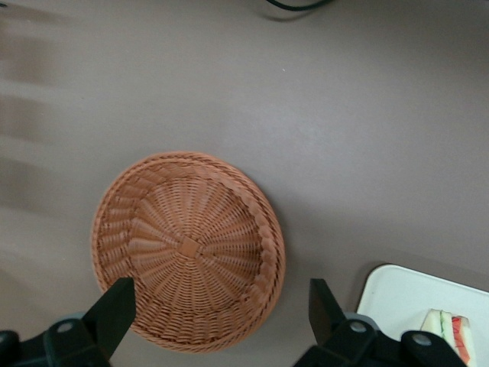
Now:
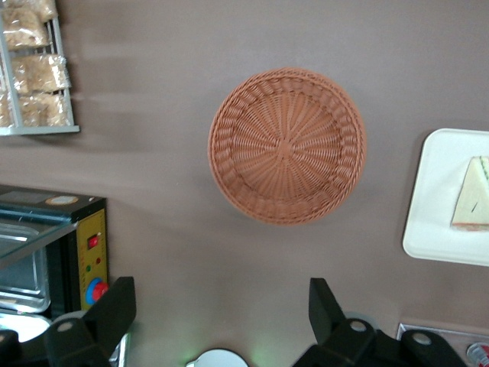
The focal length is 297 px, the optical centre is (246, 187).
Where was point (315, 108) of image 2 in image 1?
[234, 207]
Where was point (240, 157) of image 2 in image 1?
[137, 246]
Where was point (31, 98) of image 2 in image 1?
out of view
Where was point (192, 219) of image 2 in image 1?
[73, 307]
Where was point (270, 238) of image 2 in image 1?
[161, 354]
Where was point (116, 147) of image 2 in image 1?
[4, 200]
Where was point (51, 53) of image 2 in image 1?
out of view
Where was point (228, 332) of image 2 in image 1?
out of view
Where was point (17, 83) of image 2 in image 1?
out of view
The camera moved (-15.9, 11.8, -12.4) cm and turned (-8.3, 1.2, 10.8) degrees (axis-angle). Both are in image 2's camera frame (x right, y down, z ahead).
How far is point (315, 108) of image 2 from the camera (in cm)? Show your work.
In image 1: (234, 207)
Lens distortion: small
With the camera's turn undone = (234, 207) rotated by (8.3, -1.2, -10.8) degrees = (228, 167)
Parallax in x = 228 - 315 = -87 px
Pixels from centre = 228 - 246 = -18 px
Depth = (focal length * move right - pixels from centre * move ahead) / parallax = (297 * (-15.9) - (-18) * (-12.4)) / (-87) = (-4722.3 - 223.2) / (-87) = -4945.5 / (-87) = 56.8 cm
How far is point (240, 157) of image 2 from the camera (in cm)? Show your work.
In image 1: (137, 246)
Lens distortion: small
With the camera's turn undone = (137, 246) rotated by (8.3, -1.2, -10.8) degrees = (141, 222)
Parallax in x = 141 - 240 = -99 px
Pixels from centre = 141 - 246 = -105 px
Depth = (focal length * move right - pixels from centre * move ahead) / parallax = (297 * (-15.9) - (-105) * (-12.4)) / (-99) = (-4722.3 - 1302) / (-99) = -6024.3 / (-99) = 60.9 cm
